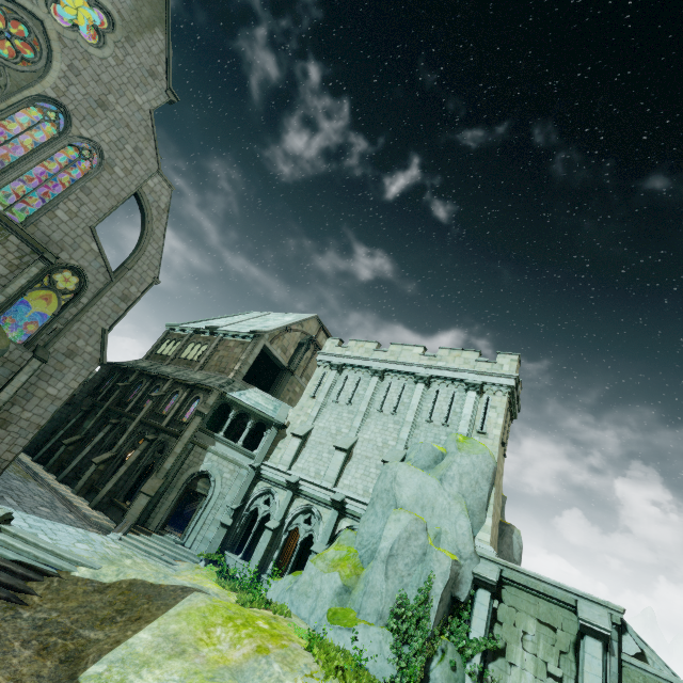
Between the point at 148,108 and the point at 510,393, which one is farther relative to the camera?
the point at 148,108

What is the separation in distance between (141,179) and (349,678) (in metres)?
28.4

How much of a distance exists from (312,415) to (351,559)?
31.1ft

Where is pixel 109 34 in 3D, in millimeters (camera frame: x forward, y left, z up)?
(21031, 14295, 18895)

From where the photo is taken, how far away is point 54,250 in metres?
19.7

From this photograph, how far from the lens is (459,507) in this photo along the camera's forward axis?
597 inches

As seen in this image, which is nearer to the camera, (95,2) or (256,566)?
(256,566)

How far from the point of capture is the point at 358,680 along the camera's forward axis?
400 inches

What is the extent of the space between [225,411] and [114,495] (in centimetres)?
882

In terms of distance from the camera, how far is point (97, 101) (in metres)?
20.8

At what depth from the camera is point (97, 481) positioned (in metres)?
21.9

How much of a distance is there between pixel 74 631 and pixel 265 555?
1014 cm

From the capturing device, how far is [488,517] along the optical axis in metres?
15.6

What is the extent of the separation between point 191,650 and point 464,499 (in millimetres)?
11633

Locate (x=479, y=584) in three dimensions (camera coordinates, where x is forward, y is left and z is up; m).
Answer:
(13.59, -5.50, -9.66)

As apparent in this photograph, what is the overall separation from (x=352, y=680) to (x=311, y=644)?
1.51 metres

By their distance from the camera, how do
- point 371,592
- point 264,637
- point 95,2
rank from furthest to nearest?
point 95,2 → point 371,592 → point 264,637

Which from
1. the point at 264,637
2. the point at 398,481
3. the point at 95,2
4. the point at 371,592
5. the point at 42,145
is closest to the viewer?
the point at 264,637

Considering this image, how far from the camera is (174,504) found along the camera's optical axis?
20000 mm

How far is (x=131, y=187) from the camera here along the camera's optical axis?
22781 mm

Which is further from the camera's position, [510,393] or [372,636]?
[510,393]

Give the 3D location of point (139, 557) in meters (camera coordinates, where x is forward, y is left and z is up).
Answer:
(16.27, 9.63, -10.29)

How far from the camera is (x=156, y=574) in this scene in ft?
41.9
